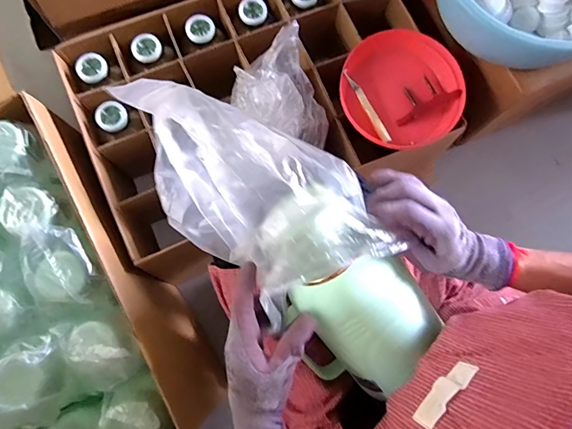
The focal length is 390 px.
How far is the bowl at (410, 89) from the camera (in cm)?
74.0
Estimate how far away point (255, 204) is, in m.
0.345
